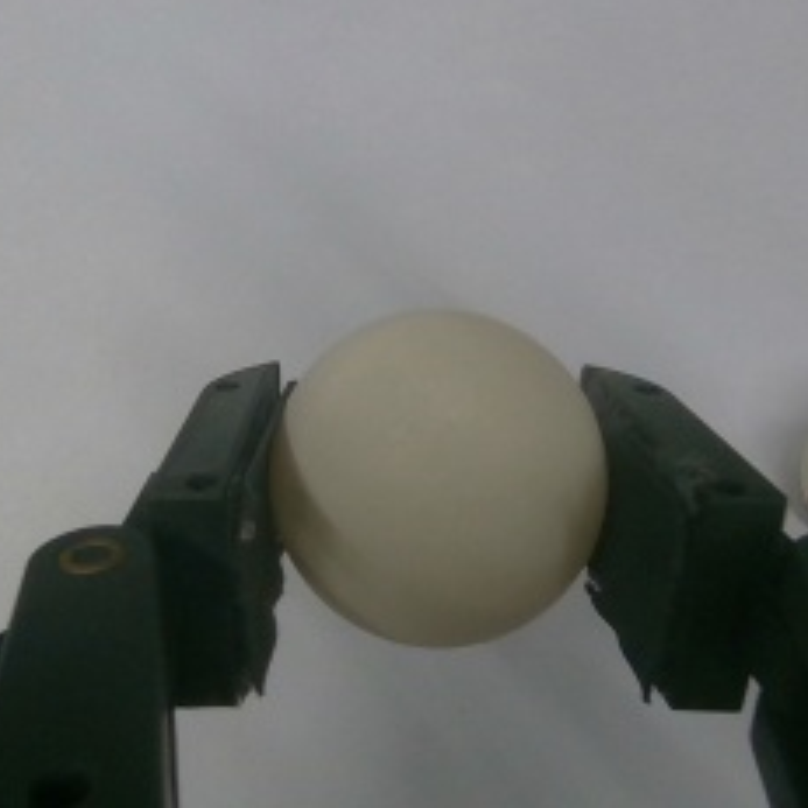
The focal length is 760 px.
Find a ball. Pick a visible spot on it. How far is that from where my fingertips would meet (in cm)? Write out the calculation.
Where the fingertips would meet: pixel (412, 431), depth: about 11.2 cm
Ball: pixel (438, 449), depth: about 8.1 cm
Forward = object depth - fingertip depth = 8.1 - 11.2 = -3.1 cm
Right of the fingertips: about 0.0 cm
Down from the fingertips: about 0.0 cm
Distance = sqrt(forward^2 + right^2 + down^2) = sqrt((-3.1)^2 + 0.0^2 + 0.0^2) = 3.1 cm
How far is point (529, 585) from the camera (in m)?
0.082
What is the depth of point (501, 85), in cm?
24.0
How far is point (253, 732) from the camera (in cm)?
17.3
